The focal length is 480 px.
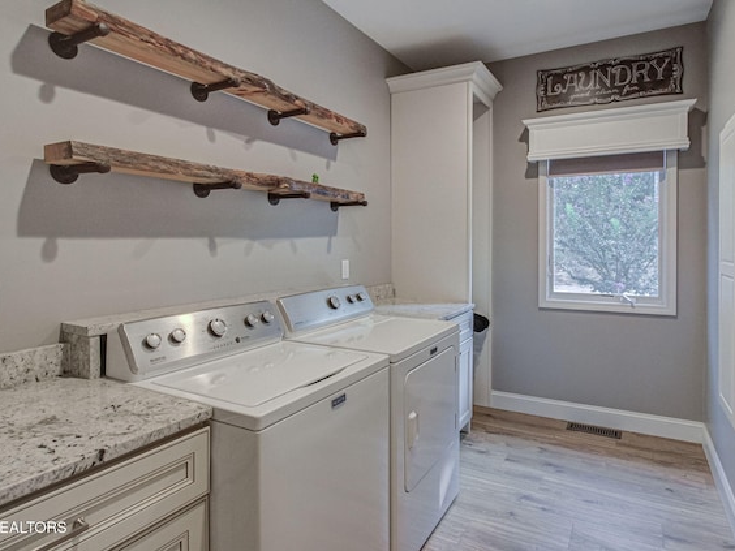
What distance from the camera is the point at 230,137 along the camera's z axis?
2030 mm

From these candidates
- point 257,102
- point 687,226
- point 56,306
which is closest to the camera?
point 56,306

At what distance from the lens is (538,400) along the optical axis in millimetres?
3468

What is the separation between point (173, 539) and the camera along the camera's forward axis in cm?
115

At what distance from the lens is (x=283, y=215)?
235 centimetres

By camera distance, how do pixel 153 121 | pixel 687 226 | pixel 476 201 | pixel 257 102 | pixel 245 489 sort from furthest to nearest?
pixel 476 201 → pixel 687 226 → pixel 257 102 → pixel 153 121 → pixel 245 489

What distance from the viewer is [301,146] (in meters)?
2.45

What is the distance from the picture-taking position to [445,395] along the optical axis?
221 cm

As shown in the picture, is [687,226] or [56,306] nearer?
[56,306]

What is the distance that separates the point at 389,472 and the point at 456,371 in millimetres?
751

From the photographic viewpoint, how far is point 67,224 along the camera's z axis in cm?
148

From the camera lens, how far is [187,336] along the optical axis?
158cm

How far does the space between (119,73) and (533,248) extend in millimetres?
2771

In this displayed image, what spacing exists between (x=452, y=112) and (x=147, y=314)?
7.49 ft

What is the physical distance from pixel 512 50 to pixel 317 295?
2.30 meters

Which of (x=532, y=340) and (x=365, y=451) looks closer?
(x=365, y=451)

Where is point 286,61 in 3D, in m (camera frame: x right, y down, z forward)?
(-0.40, -1.05, 2.36)

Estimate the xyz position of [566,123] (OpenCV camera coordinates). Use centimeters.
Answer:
(132, -101, 319)

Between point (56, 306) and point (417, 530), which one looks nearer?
point (56, 306)

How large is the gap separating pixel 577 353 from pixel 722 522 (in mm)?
1308

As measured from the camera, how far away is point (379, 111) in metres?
3.20

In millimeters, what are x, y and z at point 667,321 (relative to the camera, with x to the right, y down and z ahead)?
(1920, 291, 3068)

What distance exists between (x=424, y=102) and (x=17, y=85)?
2367 mm
